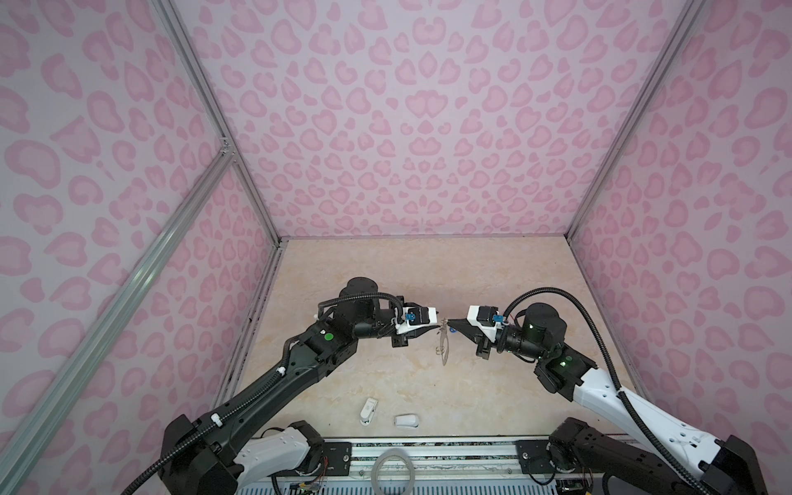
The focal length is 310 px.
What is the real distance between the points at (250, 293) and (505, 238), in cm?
97.9
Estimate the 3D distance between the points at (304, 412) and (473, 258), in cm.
75.1
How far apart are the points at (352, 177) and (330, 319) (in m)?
0.623
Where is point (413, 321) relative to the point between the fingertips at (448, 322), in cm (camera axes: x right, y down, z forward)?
-8.1, -2.8, -14.1
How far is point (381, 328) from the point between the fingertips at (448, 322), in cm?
16.9
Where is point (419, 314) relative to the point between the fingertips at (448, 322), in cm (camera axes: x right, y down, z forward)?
-7.0, -4.3, -15.0
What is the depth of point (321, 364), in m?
0.507
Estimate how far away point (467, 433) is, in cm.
78.7
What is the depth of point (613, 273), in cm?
103.1
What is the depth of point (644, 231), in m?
0.900
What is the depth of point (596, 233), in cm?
111.1
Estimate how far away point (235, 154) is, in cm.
94.5
